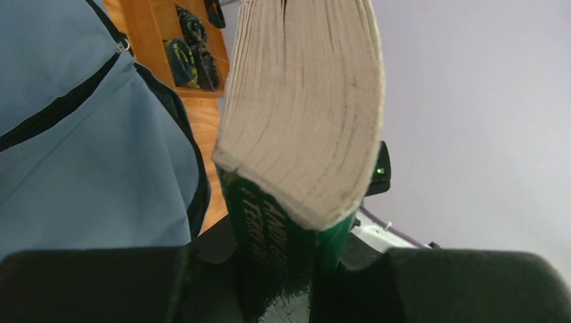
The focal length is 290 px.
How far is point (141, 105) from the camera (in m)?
0.351
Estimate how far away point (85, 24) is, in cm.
25.0
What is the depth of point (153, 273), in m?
0.034
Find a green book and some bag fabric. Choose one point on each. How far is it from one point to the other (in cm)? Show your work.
Green book: pixel (298, 138), depth ≈ 5.9 cm
Bag fabric: pixel (104, 182), depth ≈ 28.6 cm
Gap across the image ≈ 18.8 cm
Depth gap = 28.6 - 5.9 = 22.7 cm
Total distance = √(gap across the image² + depth gap²) = √(18.8² + 22.7²) = 29.5 cm
